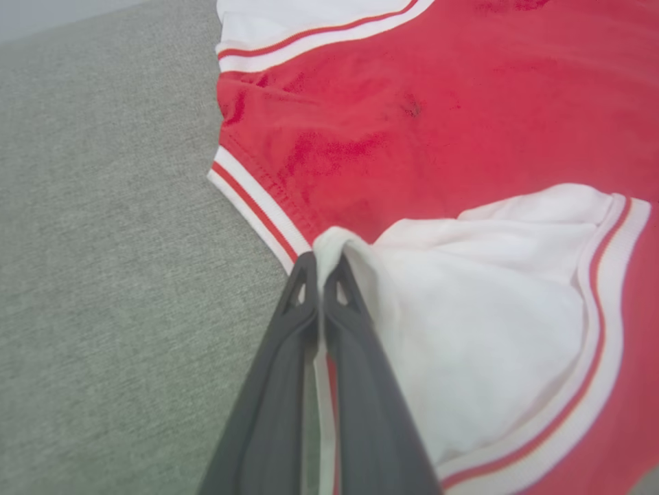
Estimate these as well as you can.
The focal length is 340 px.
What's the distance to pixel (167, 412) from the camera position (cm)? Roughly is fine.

12 cm

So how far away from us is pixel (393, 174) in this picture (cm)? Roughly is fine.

15 cm

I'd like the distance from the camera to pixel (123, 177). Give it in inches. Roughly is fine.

6 in

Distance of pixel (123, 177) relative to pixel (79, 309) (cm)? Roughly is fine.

6 cm

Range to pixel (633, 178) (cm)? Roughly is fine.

16 cm

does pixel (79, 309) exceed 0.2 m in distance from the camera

No

